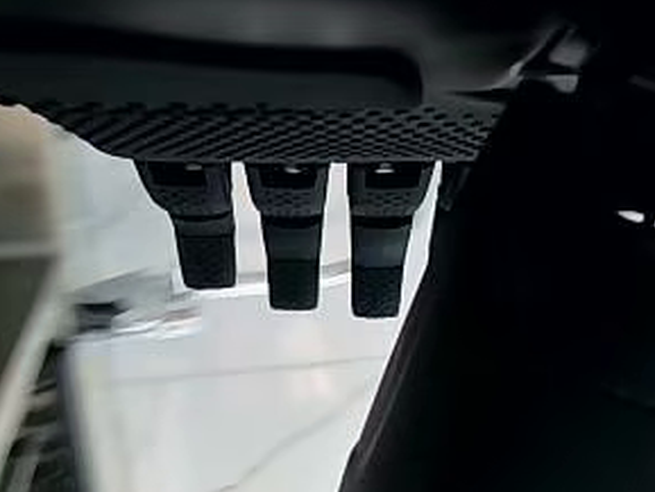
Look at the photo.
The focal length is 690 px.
Of the spot at [443, 60] and the spot at [211, 386], the lower depth value goes to the spot at [443, 60].
Between the spot at [239, 479] and the spot at [223, 55], the more distant from the lens is the spot at [239, 479].
The camera depth at the spot at [594, 51] is 6.2cm.
Relative to the camera, the spot at [334, 128] sits at a depth of 9.0cm.
From the viewpoint of this photo, the spot at [230, 484] is 80.8cm away.
